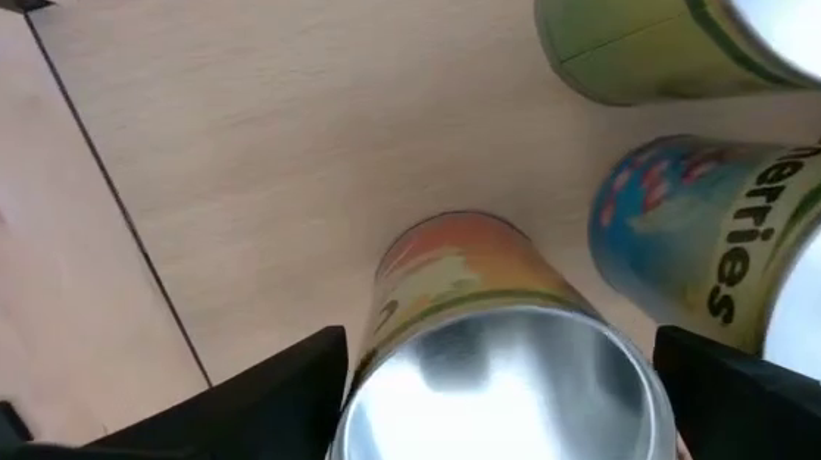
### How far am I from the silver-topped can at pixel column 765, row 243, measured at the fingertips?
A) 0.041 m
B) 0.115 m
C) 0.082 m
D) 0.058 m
D

